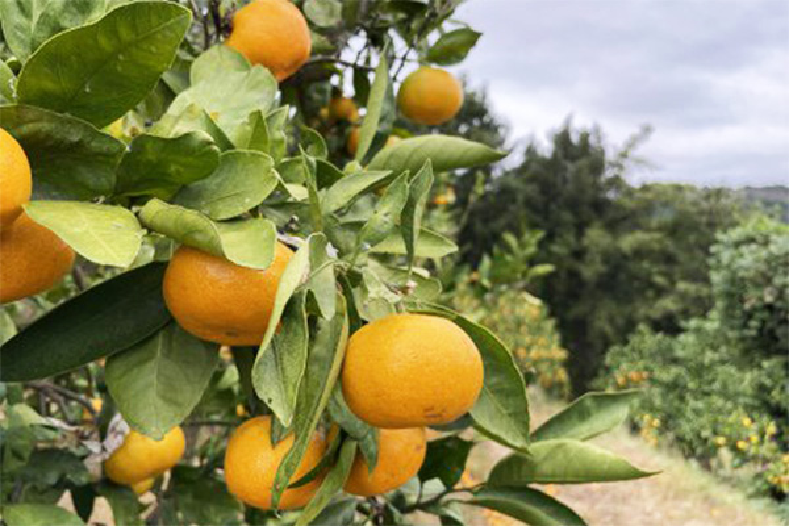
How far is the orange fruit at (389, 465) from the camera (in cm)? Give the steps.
Opposite edges: (345, 491), (425, 430)
Actual span ≈ 7.7 cm
Apparent span = √((425 - 345)² + (491 - 430)²) = 101 px
Focal length ≈ 740 px
Depth = focal length × actual span / apparent span = 740 × 7.7 / 101 = 56.4 cm
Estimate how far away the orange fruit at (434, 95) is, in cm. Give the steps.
Opposite edges: (396, 95), (464, 95)
Actual span ≈ 8.3 cm
Apparent span = 464 - 396 = 68 px
Depth = focal length × actual span / apparent span = 740 × 8.3 / 68 = 90.3 cm
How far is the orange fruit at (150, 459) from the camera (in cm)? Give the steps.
Opposite edges: (103, 467), (185, 440)
Actual span ≈ 9.2 cm
Apparent span = √((185 - 103)² + (467 - 440)²) = 86 px
Depth = focal length × actual span / apparent span = 740 × 9.2 / 86 = 79.2 cm
